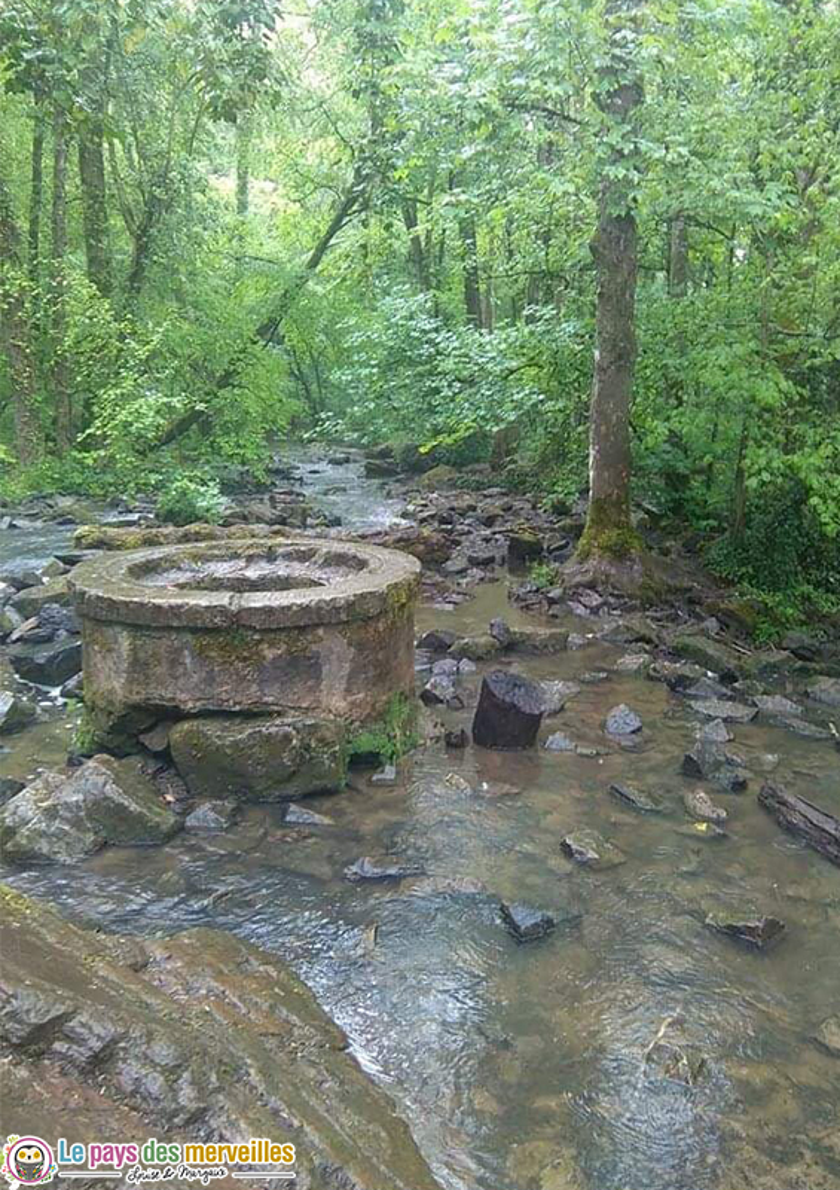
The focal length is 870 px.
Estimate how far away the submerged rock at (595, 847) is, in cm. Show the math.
Opposite edges: (562, 837), (618, 864)
True span ≈ 33.5 cm
Span in pixels = √((618 − 562)² + (864 − 837)²) = 62 px
Distance from the camera = focal length × true span / span in pixels = 870 × 33.5 / 62 = 470.1 cm
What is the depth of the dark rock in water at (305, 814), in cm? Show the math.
Opposite edges: (285, 810), (333, 825)
True span ≈ 29.4 cm
Span in pixels = √((333 − 285)² + (825 − 810)²) = 50 px
Distance from the camera = focal length × true span / span in pixels = 870 × 29.4 / 50 = 511.6 cm
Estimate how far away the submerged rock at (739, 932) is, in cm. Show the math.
Opposite edges: (705, 925), (784, 927)
True span ≈ 36.8 cm
Span in pixels = √((784 − 705)² + (927 − 925)²) = 79 px
Distance from the camera = focal length × true span / span in pixels = 870 × 36.8 / 79 = 405.3 cm
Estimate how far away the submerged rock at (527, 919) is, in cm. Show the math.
Opposite edges: (500, 918), (556, 921)
True span ≈ 25.8 cm
Span in pixels = √((556 − 500)² + (921 − 918)²) = 56 px
Distance from the camera = focal length × true span / span in pixels = 870 × 25.8 / 56 = 400.8 cm
